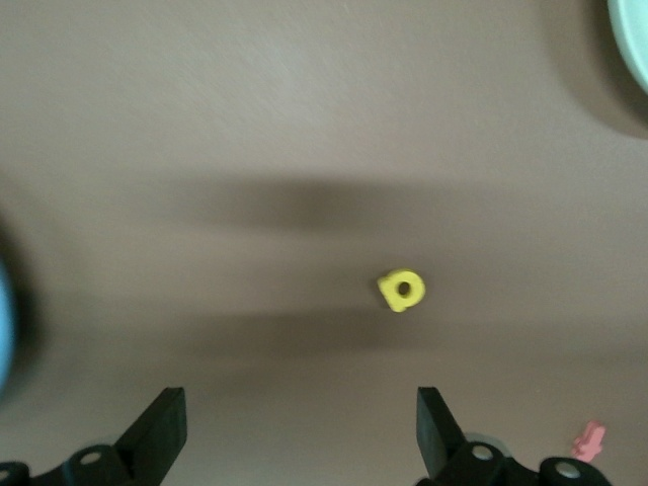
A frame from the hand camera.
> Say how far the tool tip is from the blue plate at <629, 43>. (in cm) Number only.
24.8
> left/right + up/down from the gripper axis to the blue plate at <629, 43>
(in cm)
17.3 right and 16.8 up
